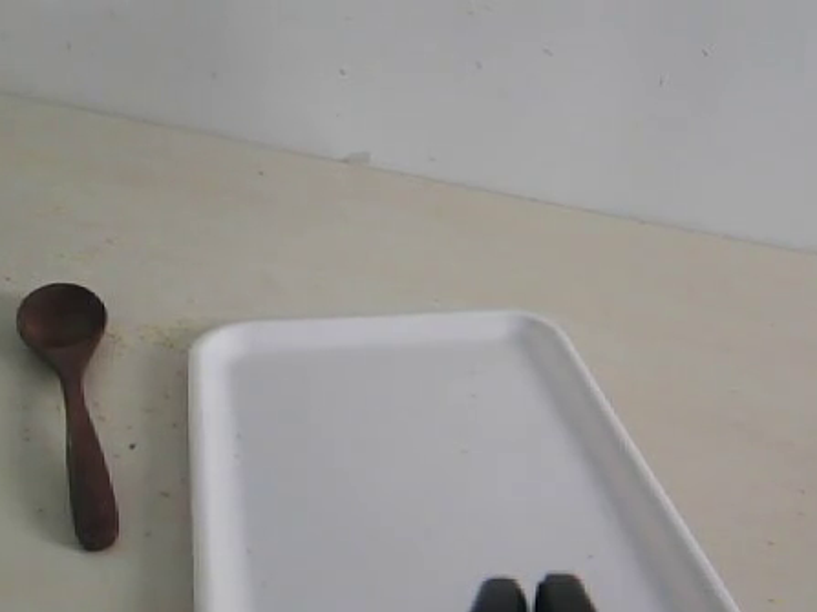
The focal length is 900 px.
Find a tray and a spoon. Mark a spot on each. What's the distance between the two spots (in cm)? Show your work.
Tray: pixel (388, 461), depth: about 41.4 cm
Spoon: pixel (59, 315), depth: about 45.0 cm
Difference in the image plane: about 18.2 cm
Depth difference = 45.0 - 41.4 = 3.6 cm
Distance = sqrt(difference in the image plane^2 + depth difference^2) = sqrt(18.2^2 + 3.6^2) = 18.6 cm
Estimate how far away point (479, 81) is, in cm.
63.2
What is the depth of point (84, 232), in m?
0.546
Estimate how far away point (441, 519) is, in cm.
38.9
